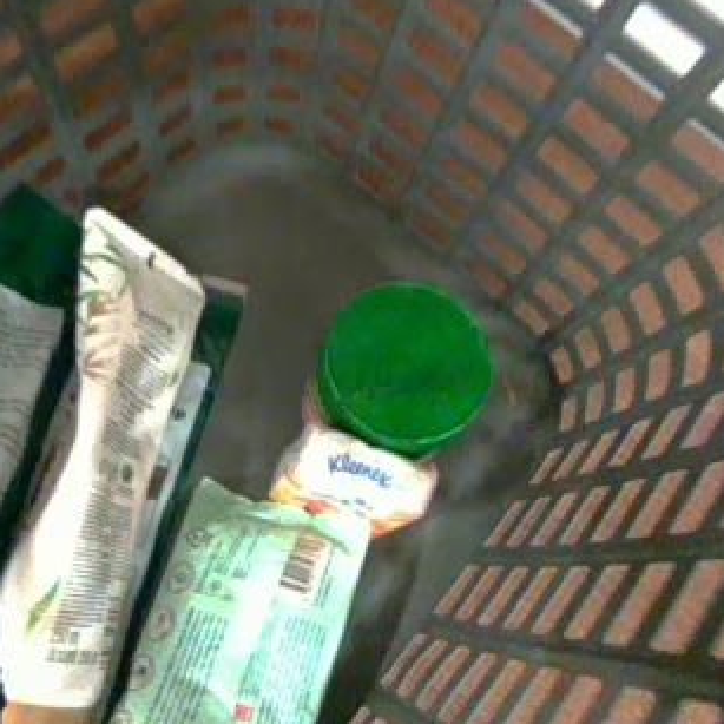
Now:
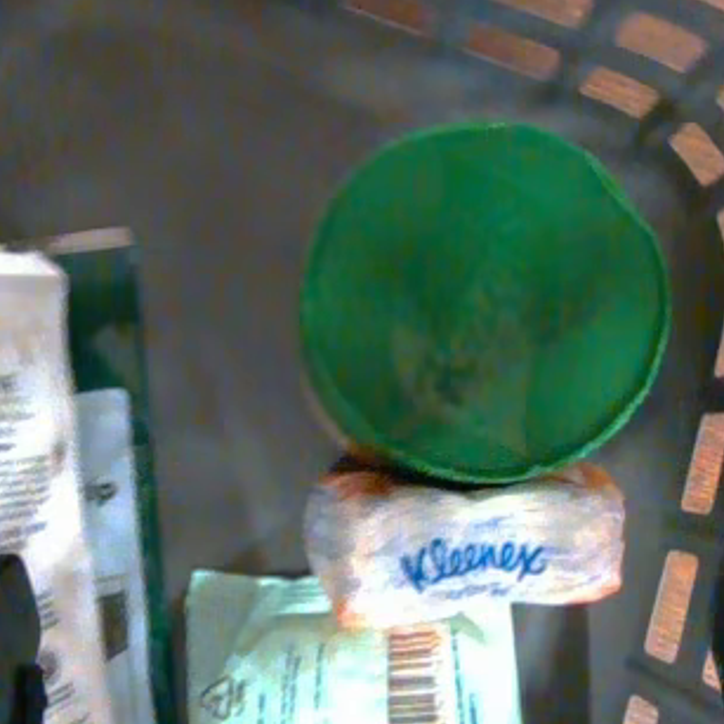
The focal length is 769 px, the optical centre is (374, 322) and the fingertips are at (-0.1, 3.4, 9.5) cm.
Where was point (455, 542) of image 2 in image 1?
[354, 458]
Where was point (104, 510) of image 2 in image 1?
[176, 423]
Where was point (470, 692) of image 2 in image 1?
[331, 576]
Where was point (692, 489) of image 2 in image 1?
[493, 536]
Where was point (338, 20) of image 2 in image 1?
[403, 228]
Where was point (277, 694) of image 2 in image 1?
[228, 543]
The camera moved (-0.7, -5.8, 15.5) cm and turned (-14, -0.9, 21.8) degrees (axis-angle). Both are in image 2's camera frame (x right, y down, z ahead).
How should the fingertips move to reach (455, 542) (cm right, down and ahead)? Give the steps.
Same point in image 1: (354, 458)
Lens distortion: small
With the camera's turn undone = (354, 458) rotated by (14, 0.9, -21.8) degrees = (382, 269)
Parallax in y = 269 - 542 = -273 px
Pixels from centre = 269 - 322 = -53 px
Depth = (focal length * move down - pixels from centre * move ahead) / parallax = (769 * (-5.8) - (-53) * 15.5) / (-273) = (-4460.2 - (-821.5)) / (-273) = -3638.7 / (-273) = 13.3 cm
Right of the camera = (x - centre x) * depth / focal length = (455 - 374) * 13.3 / 769 = 1.4 cm
Down from the camera = (y - centre y) * depth / focal length = (542 - 322) * 13.3 / 769 = 3.8 cm
Offset = (right, down, depth) - fingertips = (1.4, 3.8, 13.3) - (-0.1, 3.4, 9.5) = (1.5, 0.4, 3.8) cm
Between the fingers? no
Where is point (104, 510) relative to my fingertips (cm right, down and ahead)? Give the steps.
Same point in image 1: (176, 423)
Lens distortion: small
With the camera's turn undone = (176, 423) rotated by (14, 0.9, -21.8) degrees = (207, 302)
Parallax in y = 302 - 510 = -208 px
Pixels from centre = 302 - 322 = -20 px
Depth = (focal length * move down - pixels from centre * move ahead) / parallax = (769 * (-5.8) - (-20) * 15.5) / (-208) = (-4460.2 - (-310)) / (-208) = -4150.2 / (-208) = 20.0 cm
Right of the camera = (x - centre x) * depth / focal length = (104 - 374) * 20.0 / 769 = -7.0 cm
Down from the camera = (y - centre y) * depth / focal length = (510 - 322) * 20.0 / 769 = 4.9 cm
Offset = (right, down, depth) - fingertips = (-7.0, 4.9, 20.0) - (-0.1, 3.4, 9.5) = (-6.9, 1.5, 10.5) cm
Between the fingers? no
